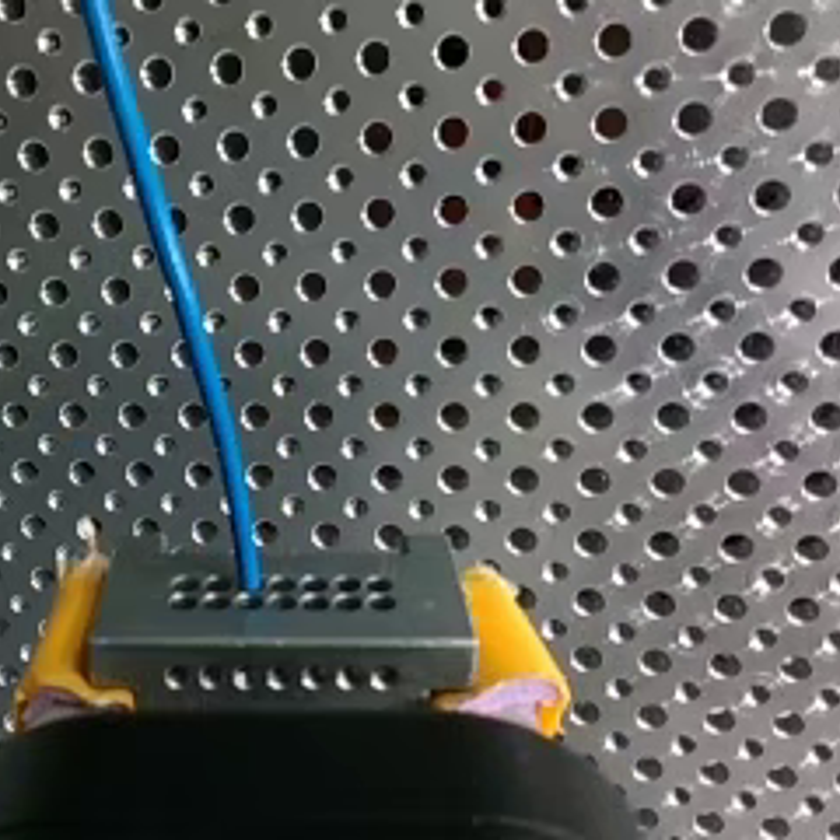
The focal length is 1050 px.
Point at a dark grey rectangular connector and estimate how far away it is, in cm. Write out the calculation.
Position in the image: (351, 638)
Edges: (95, 627), (466, 622)
Span in pixels = sqrt((466 - 95)^2 + (627 - 622)^2) = 371 px
True span ≈ 3.8 cm
Depth = focal length * true span / span in pixels = 1050 * 3.8 / 371 = 10.8 cm
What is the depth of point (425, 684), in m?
0.108
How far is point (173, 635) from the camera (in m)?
0.107
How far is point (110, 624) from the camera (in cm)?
11.0
